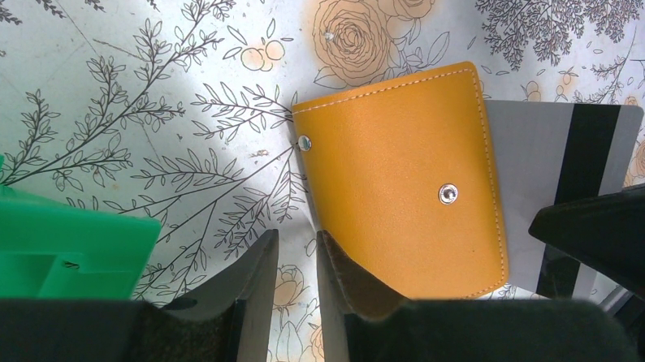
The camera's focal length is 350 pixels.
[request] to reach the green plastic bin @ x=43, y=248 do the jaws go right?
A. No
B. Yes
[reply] A. No
